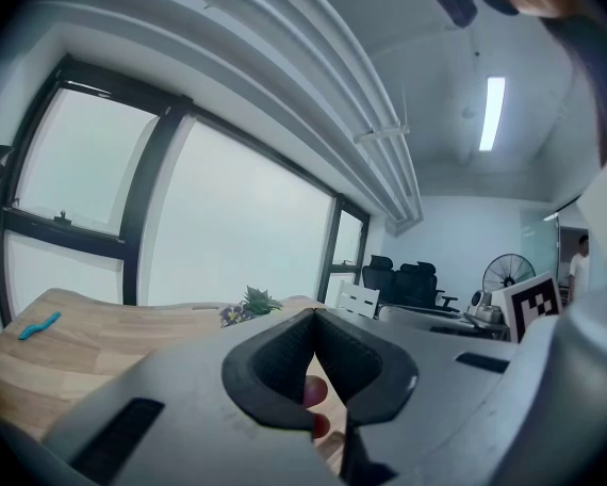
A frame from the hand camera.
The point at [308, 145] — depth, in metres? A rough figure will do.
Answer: 1.01 m
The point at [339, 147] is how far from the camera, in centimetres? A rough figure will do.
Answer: 126 cm
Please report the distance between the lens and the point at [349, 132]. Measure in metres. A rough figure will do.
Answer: 1.03 m
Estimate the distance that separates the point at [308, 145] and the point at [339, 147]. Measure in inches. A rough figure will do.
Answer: 16 in
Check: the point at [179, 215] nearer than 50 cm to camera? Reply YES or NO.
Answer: NO
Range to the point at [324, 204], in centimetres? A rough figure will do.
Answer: 175 cm
